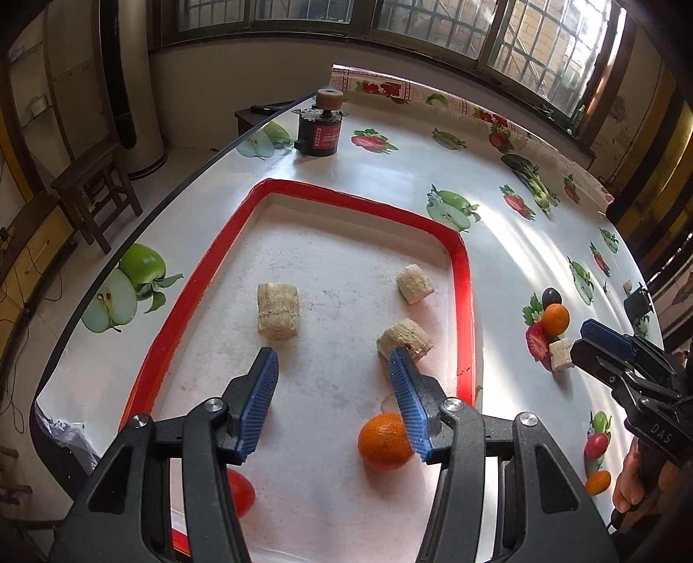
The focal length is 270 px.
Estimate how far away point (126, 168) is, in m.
1.318
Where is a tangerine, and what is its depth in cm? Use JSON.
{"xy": [383, 442], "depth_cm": 12.6}
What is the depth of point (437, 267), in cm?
24.8
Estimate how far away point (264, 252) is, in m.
0.226
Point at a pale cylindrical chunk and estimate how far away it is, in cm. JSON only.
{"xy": [277, 299], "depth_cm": 17.2}
